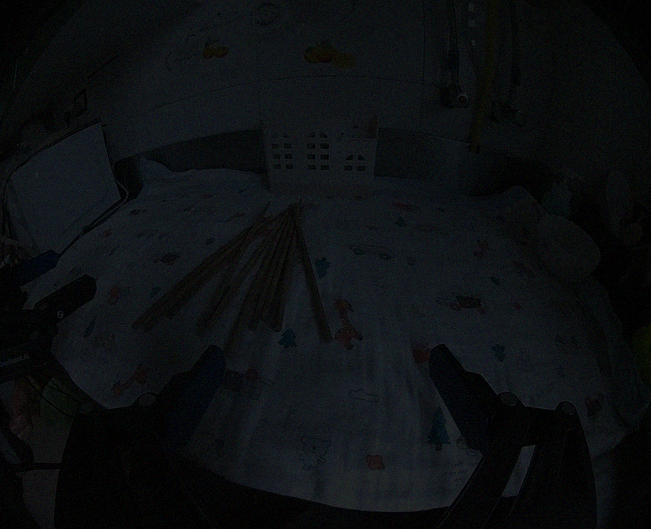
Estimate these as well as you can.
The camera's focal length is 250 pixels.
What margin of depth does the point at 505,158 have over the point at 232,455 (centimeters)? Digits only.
26.1
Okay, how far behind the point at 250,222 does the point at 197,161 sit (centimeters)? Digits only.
13.1
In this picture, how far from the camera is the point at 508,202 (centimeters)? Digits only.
36.8
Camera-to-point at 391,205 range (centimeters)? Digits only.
39.7
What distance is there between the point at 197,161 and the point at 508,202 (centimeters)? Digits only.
67.2
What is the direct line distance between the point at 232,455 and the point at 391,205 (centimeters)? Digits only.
40.0
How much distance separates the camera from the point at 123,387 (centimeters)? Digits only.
15.8
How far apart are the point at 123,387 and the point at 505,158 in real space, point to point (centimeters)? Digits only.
71.7
